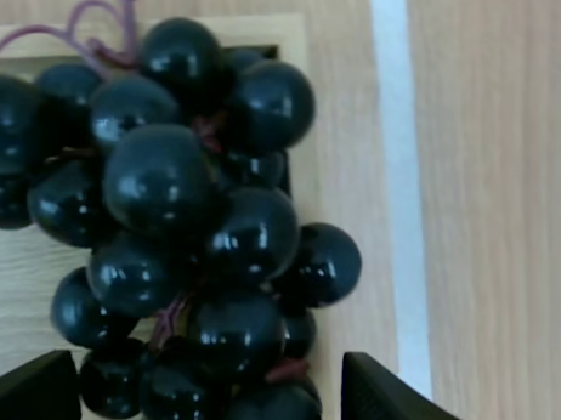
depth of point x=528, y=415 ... 7 inches.
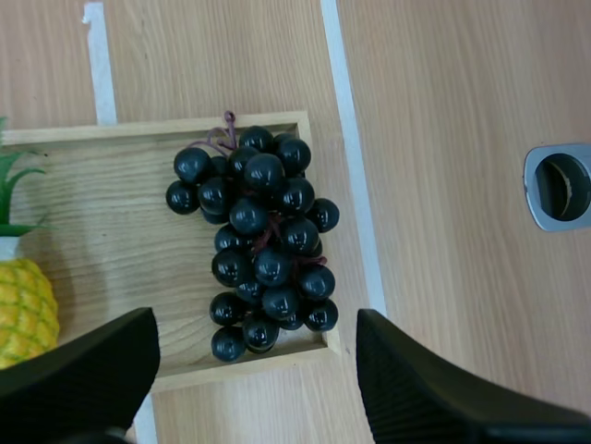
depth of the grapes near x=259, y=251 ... 8 inches.
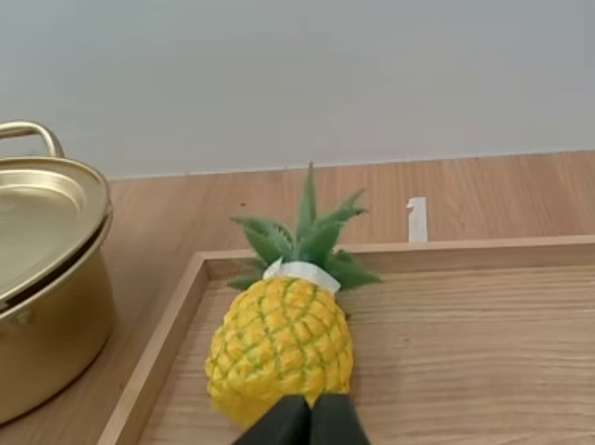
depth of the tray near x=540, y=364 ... 11 inches.
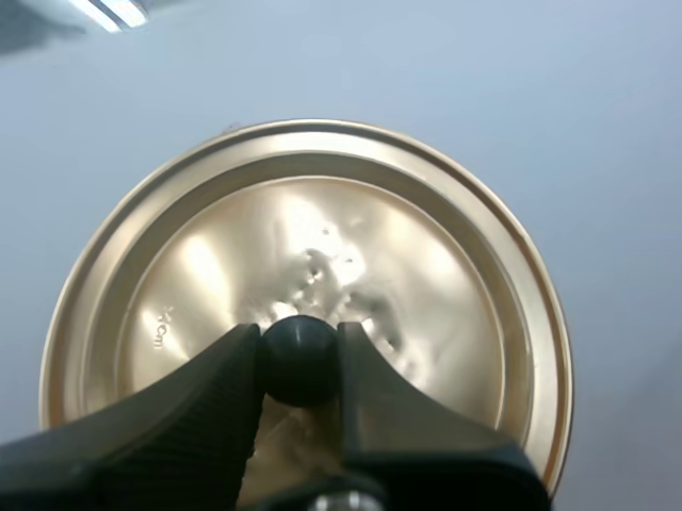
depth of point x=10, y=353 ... 15 inches.
